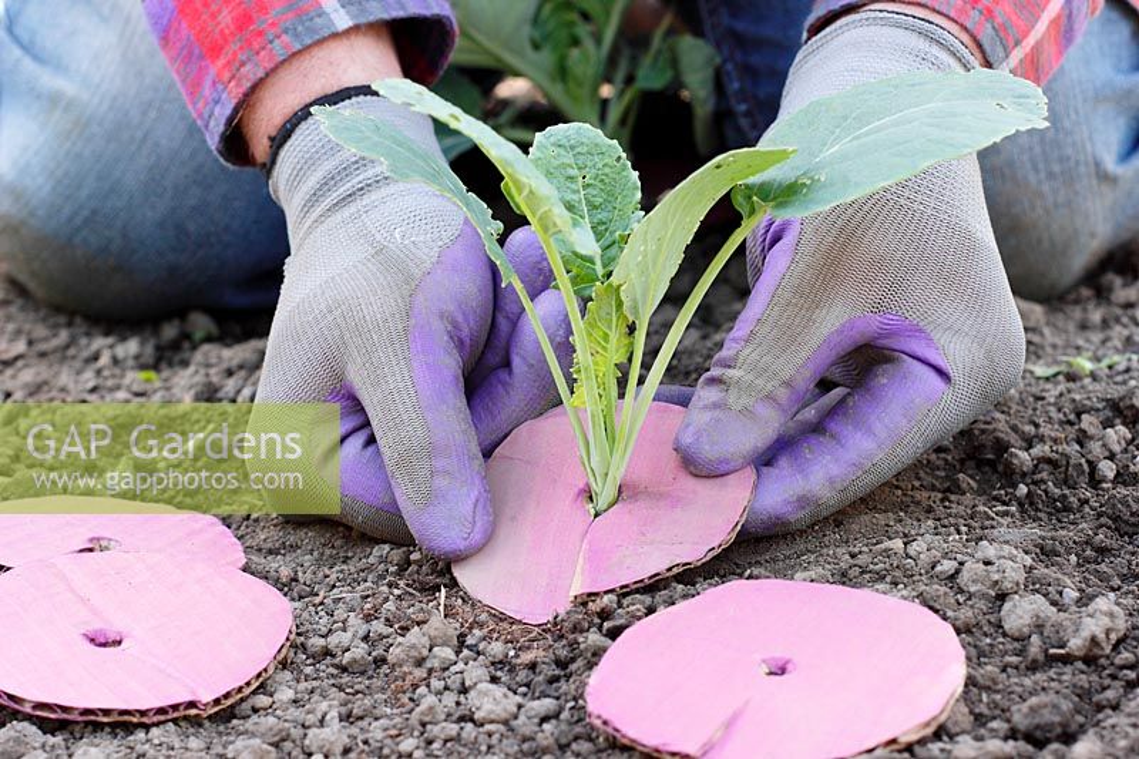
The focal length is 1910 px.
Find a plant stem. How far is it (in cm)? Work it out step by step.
Location: (665, 359)
Edges: (597, 501), (762, 208)
Size in the image = sqrt((762 - 597)^2 + (501 - 208)^2) = 336 px
Physical size: about 11.3 cm
Depth = focal length * physical size / size in the image = 1910 * 11.3 / 336 = 64.2 cm
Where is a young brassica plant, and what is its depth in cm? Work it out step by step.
Location: (652, 247)
Edges: (504, 269), (1045, 104)
Size in the image = sqrt((1045 - 504)^2 + (269 - 104)^2) = 566 px
Physical size: about 18.1 cm
Depth = focal length * physical size / size in the image = 1910 * 18.1 / 566 = 61.1 cm
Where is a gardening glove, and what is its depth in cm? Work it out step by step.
Location: (859, 315)
Edges: (795, 529), (940, 29)
Size in the image = sqrt((940 - 795)^2 + (529 - 29)^2) = 521 px
Physical size: about 18.7 cm
Depth = focal length * physical size / size in the image = 1910 * 18.7 / 521 = 68.6 cm
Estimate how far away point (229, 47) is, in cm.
78.7
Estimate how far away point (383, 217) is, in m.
0.732
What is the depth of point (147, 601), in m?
0.648
